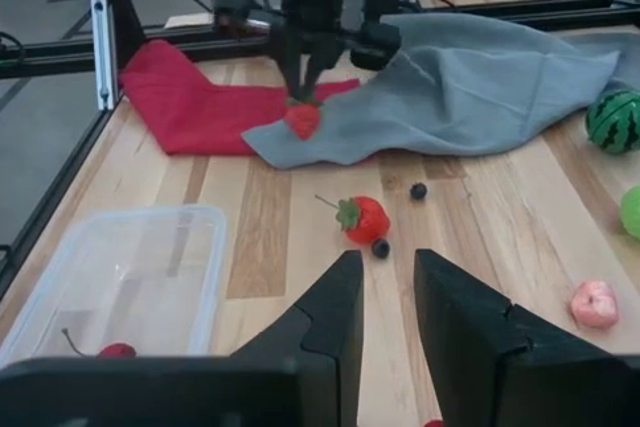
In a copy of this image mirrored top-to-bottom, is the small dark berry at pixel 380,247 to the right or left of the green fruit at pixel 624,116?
Left
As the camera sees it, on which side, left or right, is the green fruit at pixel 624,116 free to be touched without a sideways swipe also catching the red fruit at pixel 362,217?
Right
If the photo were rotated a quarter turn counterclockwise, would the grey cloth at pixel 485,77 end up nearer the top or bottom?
Top
